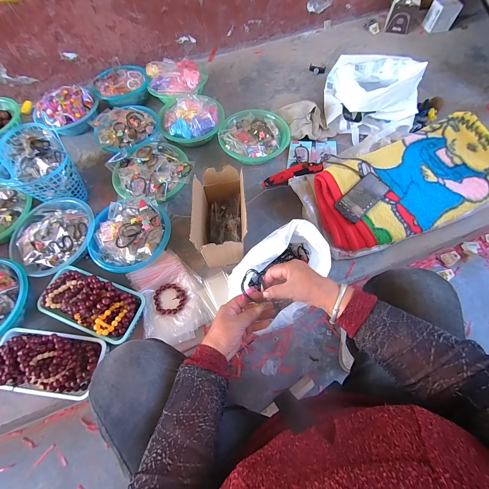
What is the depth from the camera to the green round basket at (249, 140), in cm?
85.4
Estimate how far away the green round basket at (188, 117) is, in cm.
87.3
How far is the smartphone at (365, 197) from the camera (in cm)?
68.1
